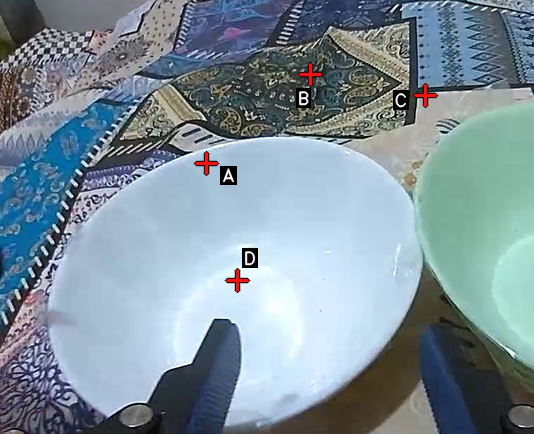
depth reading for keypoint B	36.4 cm
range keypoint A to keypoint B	19.3 cm
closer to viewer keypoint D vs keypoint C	Keypoint D
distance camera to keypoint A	20.9 cm
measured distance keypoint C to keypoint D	20.7 cm
